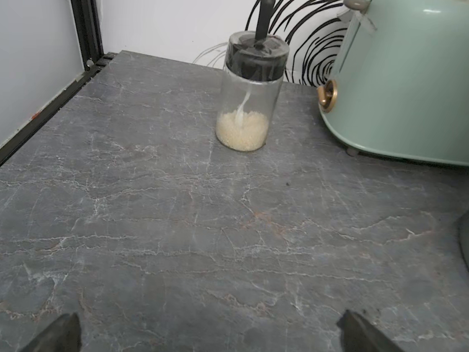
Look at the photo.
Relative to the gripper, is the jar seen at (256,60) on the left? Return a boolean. false
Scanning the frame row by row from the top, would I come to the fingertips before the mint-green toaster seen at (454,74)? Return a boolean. false
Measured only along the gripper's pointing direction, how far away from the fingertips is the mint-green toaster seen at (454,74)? 20.7 cm
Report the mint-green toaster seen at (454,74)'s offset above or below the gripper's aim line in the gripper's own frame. up: 4.2 cm
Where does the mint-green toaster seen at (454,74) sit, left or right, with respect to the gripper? right
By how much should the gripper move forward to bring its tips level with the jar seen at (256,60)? 21.6 cm
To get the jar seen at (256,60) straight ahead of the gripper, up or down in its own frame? up
